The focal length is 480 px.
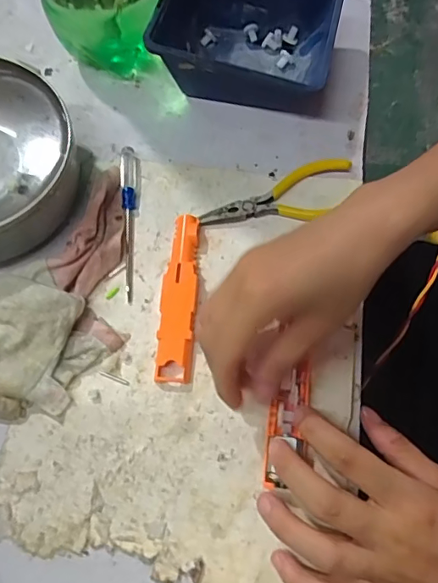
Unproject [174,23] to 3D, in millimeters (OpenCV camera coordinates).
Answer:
(-35, -213, 371)

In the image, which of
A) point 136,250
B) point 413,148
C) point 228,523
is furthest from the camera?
point 413,148

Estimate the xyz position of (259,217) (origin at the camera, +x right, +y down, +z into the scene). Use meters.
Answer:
(0.031, -0.056, 0.359)

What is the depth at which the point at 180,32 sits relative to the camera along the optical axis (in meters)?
0.38

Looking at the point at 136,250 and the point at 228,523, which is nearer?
the point at 228,523

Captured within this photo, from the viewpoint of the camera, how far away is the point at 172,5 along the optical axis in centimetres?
35.9

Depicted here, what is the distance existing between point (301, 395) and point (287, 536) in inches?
3.11

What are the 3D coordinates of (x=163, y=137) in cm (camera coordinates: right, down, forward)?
(-4.6, -12.8, 39.4)

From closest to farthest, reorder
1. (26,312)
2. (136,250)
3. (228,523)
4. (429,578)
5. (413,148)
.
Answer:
(429,578)
(228,523)
(26,312)
(136,250)
(413,148)

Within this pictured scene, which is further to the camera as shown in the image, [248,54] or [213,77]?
[248,54]

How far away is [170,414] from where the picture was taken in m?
0.31

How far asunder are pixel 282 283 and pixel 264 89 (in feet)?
0.65

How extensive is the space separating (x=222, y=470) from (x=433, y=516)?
0.12 metres

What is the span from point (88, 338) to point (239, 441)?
0.387ft

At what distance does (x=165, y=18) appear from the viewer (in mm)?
359

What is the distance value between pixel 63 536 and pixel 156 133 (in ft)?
0.96

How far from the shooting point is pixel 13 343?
31.7 centimetres

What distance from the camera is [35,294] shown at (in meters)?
0.32

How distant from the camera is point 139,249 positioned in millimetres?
358

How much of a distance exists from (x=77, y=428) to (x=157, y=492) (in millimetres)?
64

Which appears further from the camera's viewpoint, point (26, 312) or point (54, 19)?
point (54, 19)

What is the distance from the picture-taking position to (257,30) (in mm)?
421

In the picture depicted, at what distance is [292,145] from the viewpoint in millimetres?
385
